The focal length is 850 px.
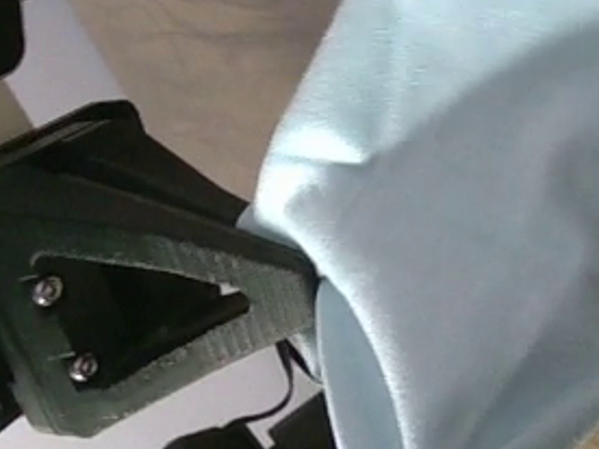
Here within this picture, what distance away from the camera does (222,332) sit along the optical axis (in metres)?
0.198

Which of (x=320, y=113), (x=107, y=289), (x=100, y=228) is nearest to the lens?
(x=320, y=113)

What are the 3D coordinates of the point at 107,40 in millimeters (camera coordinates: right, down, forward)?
(-123, -120, 592)

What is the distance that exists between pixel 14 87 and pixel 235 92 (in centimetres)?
36.2

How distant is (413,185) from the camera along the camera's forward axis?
139 mm

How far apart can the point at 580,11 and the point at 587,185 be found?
2.6cm

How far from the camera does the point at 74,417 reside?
21.6 centimetres

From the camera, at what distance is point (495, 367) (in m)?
0.118

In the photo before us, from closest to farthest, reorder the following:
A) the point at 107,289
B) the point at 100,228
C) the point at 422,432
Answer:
the point at 422,432
the point at 100,228
the point at 107,289

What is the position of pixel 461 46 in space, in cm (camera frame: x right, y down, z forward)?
(2.6, -2.8, 13.5)

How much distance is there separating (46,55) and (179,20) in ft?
1.086

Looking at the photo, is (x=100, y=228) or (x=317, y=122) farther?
(x=100, y=228)

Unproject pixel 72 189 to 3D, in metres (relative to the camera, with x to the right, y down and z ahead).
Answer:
(-0.050, -0.007, 0.201)

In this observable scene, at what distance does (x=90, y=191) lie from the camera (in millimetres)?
200

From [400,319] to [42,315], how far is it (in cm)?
11.1

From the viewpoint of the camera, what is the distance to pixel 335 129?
0.490 feet

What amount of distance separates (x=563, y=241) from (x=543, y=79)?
25mm

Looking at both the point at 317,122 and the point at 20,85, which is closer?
the point at 317,122

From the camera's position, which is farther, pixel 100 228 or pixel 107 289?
pixel 107 289

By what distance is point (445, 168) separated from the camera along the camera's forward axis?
5.39 inches

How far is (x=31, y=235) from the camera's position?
197mm

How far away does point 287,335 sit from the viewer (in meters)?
0.189

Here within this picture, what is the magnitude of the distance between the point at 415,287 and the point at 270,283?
0.203 feet
